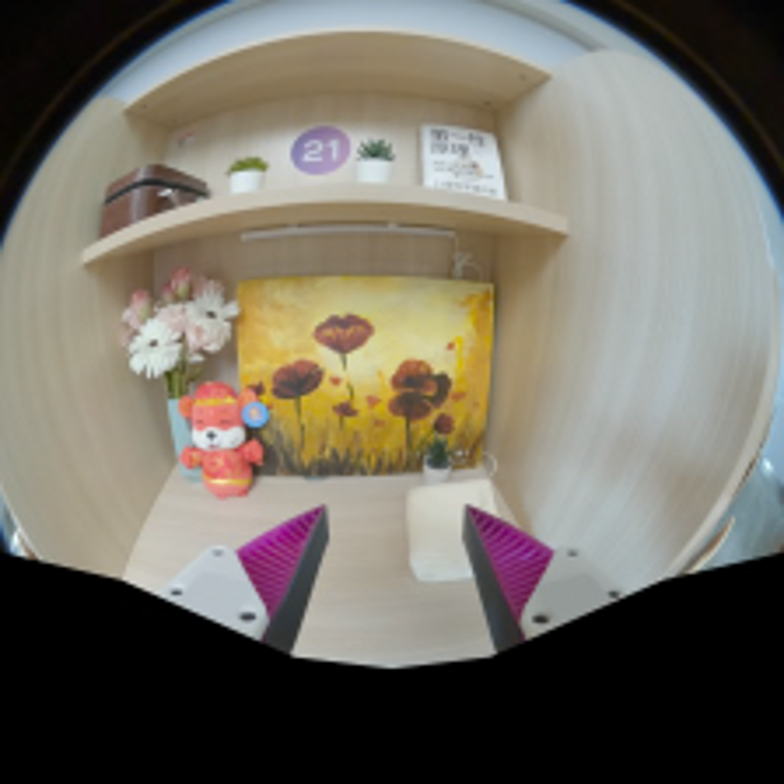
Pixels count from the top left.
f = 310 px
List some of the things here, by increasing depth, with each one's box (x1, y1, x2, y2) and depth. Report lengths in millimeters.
- small potted plant: [228, 158, 270, 192]; 306 mm
- small potted plant: [357, 140, 396, 182]; 315 mm
- pink and white flower: [154, 304, 189, 340]; 406 mm
- pink and white flower: [172, 266, 192, 301]; 409 mm
- white book: [420, 126, 508, 200]; 420 mm
- round purple sign: [290, 126, 350, 175]; 427 mm
- red bear figurine: [178, 382, 262, 500]; 478 mm
- light blue vase: [168, 399, 203, 483]; 483 mm
- yellow flower painting: [238, 276, 494, 476]; 558 mm
- small potted plant: [424, 413, 455, 483]; 578 mm

